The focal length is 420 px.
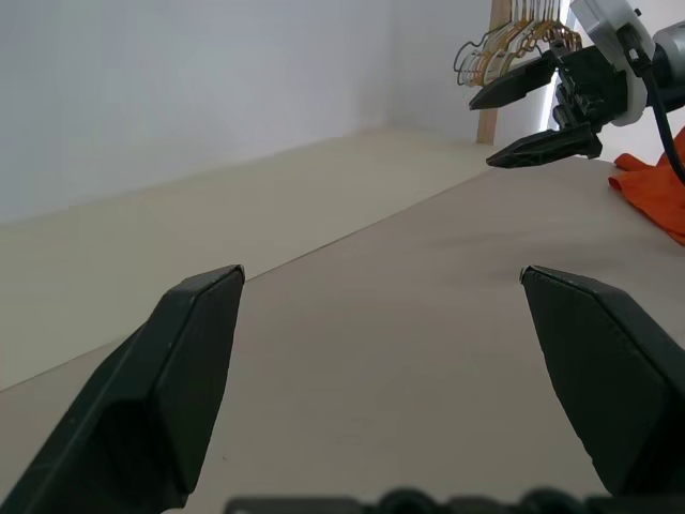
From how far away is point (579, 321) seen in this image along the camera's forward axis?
80 millimetres

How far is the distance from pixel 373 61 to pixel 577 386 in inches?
37.87

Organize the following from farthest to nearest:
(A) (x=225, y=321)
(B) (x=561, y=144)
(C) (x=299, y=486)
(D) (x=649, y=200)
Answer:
(D) (x=649, y=200)
(B) (x=561, y=144)
(C) (x=299, y=486)
(A) (x=225, y=321)

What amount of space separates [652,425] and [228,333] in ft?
0.254

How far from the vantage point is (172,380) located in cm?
6.3

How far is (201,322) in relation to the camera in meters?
0.075

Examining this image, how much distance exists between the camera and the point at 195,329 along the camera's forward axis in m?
0.072

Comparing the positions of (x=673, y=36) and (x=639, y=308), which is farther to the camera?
(x=673, y=36)

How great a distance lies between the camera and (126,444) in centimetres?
6.0

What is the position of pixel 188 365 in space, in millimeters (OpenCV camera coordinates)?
(-25, 18, 69)

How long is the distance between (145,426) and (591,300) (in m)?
0.078

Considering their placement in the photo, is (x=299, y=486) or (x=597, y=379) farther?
(x=299, y=486)

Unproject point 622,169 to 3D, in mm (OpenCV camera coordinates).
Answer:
(472, -151, 703)

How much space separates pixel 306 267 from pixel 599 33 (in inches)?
12.31

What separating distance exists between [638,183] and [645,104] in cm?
34.0

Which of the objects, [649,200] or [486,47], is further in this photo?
[486,47]

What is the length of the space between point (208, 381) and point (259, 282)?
34.6 cm

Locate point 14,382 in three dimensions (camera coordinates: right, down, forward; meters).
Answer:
(-0.244, 0.092, 0.309)

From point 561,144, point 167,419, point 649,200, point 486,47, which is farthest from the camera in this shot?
point 486,47

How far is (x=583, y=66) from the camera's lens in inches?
12.57

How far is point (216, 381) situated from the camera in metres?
0.082

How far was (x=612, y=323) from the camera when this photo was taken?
71 mm

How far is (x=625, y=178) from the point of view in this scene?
2.024 ft
